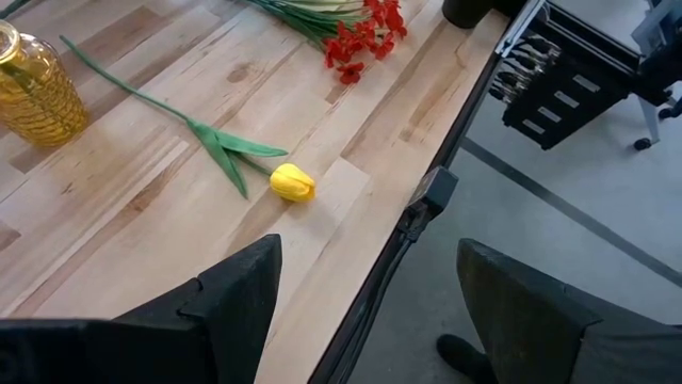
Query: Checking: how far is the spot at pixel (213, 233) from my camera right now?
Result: It's about 32.9 cm away.
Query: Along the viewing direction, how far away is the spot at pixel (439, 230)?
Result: 136.6 cm or so.
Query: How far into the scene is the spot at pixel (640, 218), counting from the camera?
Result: 163.9 cm or so.
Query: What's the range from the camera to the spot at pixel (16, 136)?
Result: 32.4 cm.
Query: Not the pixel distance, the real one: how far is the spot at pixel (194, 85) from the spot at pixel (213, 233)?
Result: My estimate is 17.9 cm.
